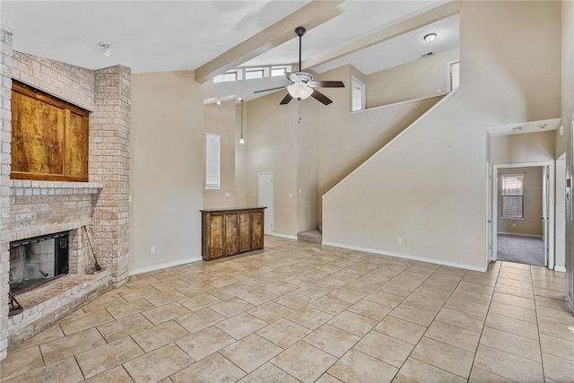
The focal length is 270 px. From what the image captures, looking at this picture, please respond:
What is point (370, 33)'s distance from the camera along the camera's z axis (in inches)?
239

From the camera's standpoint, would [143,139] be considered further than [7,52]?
Yes

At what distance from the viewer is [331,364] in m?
2.25

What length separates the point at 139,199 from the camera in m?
4.54

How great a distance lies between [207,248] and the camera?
17.7 ft

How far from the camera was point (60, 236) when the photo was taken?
3611 millimetres

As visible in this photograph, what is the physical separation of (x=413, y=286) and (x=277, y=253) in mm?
2941

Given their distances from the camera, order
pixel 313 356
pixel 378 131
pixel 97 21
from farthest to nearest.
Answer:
pixel 378 131 > pixel 97 21 > pixel 313 356

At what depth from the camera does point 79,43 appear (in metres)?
3.12

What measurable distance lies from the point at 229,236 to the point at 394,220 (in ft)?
11.8

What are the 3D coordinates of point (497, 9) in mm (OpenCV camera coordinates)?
(3672, -3179, 4734)

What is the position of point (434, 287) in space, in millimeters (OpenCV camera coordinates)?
(2208, 1436, 4059)

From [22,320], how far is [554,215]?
25.7ft

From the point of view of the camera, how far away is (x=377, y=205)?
6.17 meters

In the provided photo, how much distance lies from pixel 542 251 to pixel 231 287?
24.5ft

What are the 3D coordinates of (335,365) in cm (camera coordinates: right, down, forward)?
(40, 144, 224)

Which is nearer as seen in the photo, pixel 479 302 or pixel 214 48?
pixel 479 302

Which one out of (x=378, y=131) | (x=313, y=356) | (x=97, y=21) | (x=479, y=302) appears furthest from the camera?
(x=378, y=131)

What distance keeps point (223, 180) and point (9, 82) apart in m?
5.55

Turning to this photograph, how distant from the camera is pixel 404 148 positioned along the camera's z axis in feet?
18.9

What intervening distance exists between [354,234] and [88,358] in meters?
5.39

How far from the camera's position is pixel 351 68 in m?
7.64

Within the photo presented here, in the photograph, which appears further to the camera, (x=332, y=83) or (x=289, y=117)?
(x=289, y=117)
